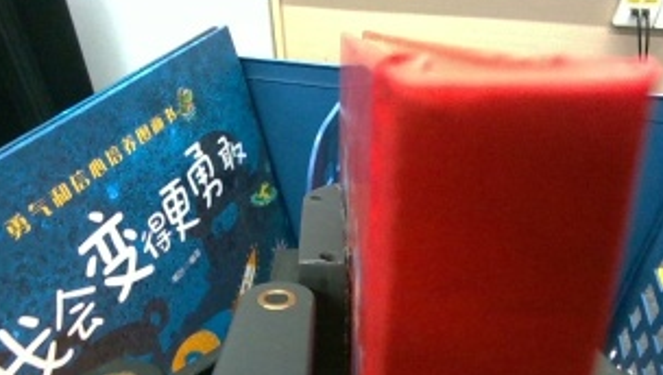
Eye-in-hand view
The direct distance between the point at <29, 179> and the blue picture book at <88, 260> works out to 39 millimetres.
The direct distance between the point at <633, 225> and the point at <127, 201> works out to 256 millimetres.
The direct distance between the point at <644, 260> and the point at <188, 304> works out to 244 millimetres.
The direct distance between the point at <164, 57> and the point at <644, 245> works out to 266 millimetres.
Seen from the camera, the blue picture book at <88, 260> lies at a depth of 180 millimetres.
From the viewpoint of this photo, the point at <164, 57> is 217 millimetres away.
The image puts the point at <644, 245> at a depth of 256 millimetres.
